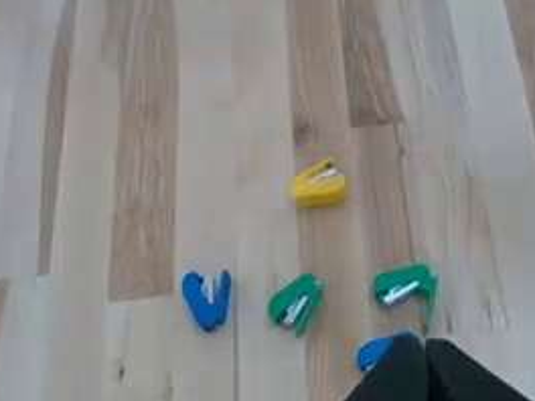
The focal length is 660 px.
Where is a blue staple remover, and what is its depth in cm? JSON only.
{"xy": [205, 296], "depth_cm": 42.7}
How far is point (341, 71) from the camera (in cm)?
50.7
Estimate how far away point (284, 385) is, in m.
0.416
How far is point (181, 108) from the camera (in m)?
0.505
